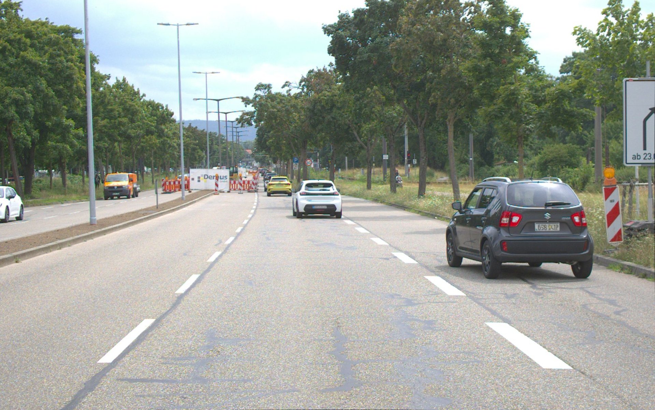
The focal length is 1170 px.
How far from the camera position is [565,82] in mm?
36259

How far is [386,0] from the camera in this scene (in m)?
59.1

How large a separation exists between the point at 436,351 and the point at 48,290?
7312 mm

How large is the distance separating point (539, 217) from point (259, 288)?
168 inches

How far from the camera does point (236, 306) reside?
1426 cm

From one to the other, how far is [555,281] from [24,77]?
5768cm

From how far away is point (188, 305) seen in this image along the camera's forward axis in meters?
14.3

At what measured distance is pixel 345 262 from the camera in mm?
21436

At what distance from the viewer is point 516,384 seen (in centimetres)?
904

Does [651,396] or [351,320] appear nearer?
[651,396]

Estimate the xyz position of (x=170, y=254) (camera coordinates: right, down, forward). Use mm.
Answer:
(-3098, 1063, 23396)

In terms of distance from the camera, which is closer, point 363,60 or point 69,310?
point 69,310

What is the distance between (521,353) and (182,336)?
10.8 ft

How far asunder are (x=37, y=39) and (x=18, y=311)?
202ft

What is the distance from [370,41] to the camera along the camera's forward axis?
200 ft

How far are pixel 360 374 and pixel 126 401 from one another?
207 cm

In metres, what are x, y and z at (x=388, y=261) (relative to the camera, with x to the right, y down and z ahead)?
(1.19, 1.12, 21.86)

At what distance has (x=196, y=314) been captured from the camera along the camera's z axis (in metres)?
13.4

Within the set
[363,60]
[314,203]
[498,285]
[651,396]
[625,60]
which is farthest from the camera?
[363,60]

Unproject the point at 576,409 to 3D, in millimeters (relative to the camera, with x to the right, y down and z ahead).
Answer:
(1737, 1431, 8084)

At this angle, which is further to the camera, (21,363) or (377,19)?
(377,19)

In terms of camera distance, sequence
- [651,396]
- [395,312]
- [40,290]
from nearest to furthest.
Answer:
[651,396] → [395,312] → [40,290]

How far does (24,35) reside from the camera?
71.6 m
